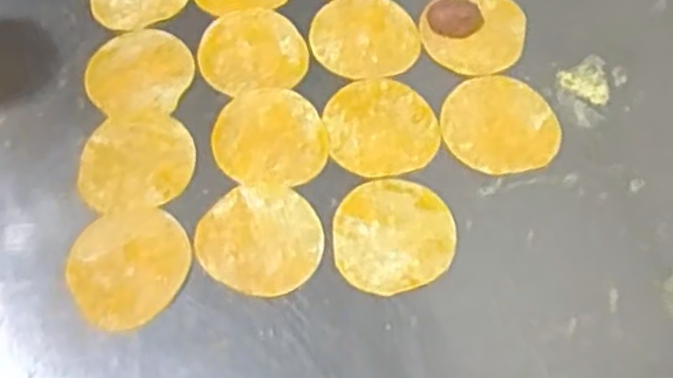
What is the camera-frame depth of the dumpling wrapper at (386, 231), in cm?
58.8
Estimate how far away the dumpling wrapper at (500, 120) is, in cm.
62.9
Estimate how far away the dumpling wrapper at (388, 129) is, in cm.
63.3
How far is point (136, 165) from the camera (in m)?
0.620
